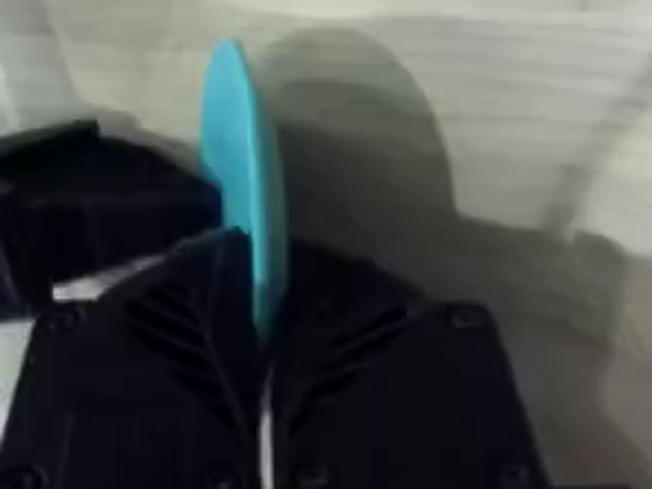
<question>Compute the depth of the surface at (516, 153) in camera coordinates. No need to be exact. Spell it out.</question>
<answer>twenty-one centimetres</answer>
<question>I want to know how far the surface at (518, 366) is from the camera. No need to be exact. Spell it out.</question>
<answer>twenty-two centimetres</answer>
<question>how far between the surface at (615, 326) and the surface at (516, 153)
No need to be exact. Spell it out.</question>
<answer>five centimetres</answer>
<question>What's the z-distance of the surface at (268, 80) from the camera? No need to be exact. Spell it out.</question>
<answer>twenty-five centimetres</answer>
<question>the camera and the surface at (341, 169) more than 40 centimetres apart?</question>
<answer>no</answer>
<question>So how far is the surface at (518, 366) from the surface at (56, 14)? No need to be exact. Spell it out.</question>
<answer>twenty-two centimetres</answer>
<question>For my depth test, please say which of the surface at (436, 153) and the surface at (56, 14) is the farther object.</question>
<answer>the surface at (56, 14)</answer>
